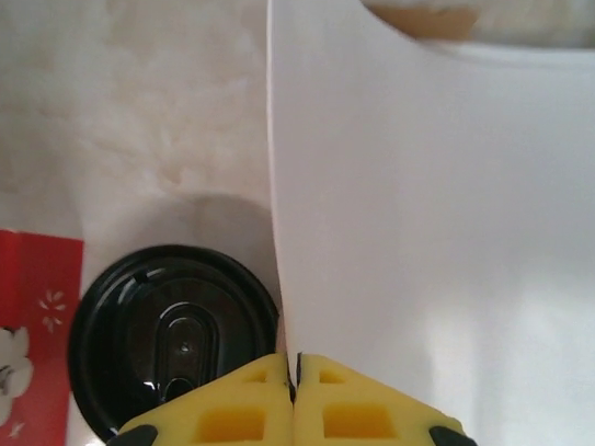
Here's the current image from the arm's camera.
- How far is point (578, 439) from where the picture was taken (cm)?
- 19.4 centimetres
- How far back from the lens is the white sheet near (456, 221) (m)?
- 0.206 metres
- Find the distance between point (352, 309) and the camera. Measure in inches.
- 7.8 inches
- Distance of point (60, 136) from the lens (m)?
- 0.223 metres
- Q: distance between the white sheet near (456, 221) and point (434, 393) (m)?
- 0.080 metres
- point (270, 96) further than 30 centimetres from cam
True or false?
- False
